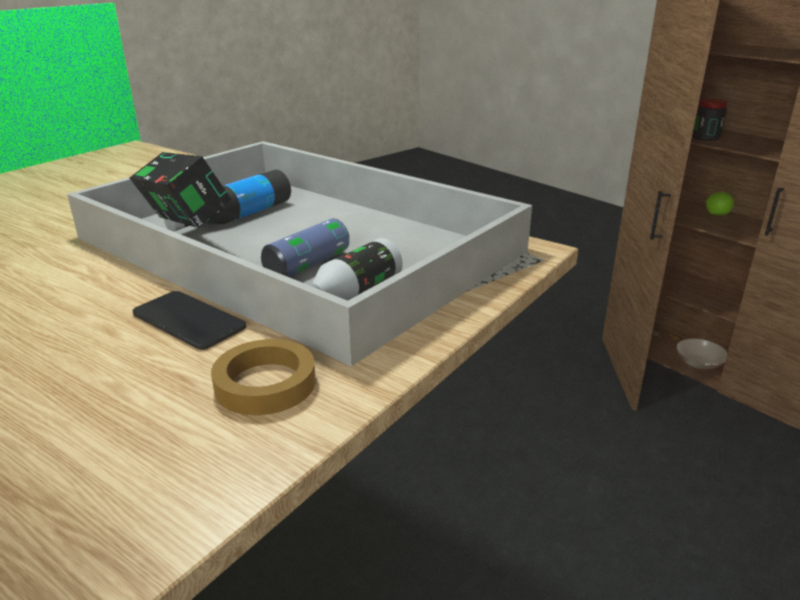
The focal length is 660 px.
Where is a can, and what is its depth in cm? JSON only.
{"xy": [306, 247], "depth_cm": 92.4}
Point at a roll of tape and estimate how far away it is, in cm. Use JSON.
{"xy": [263, 395], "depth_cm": 65.3}
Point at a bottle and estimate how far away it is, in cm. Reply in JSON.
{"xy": [359, 269], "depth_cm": 84.1}
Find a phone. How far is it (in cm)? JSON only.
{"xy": [189, 319], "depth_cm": 81.9}
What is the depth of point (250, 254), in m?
1.004
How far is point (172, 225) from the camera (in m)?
1.037
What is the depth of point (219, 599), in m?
1.555
